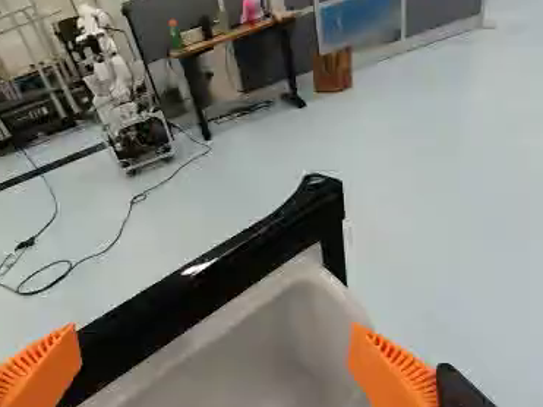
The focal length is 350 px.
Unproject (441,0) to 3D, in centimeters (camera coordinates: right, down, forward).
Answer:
(159.9, -192.1, 394.4)

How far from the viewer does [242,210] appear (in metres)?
1.949

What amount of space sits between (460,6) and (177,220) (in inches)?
145.92

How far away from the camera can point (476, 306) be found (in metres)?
1.152

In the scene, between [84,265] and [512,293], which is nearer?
[512,293]

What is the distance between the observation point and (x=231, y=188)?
221.5 cm

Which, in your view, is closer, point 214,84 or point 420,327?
point 420,327

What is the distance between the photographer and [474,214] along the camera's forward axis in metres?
1.560

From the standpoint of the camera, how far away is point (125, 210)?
2.255 meters

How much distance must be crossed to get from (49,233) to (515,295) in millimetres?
2483

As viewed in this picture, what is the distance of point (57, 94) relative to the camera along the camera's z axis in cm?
489.2

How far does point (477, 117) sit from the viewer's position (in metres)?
2.357

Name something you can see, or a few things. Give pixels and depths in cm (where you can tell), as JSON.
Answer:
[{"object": "wooden-topped desk", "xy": [239, 31], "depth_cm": 300.6}, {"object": "looping black cable", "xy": [68, 267]}]

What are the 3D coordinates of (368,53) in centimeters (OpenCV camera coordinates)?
(92.3, -145.5, 389.6)

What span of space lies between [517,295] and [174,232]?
1.476 meters

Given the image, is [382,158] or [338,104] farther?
[338,104]

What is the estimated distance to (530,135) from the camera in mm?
2055

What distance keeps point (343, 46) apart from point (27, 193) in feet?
10.955
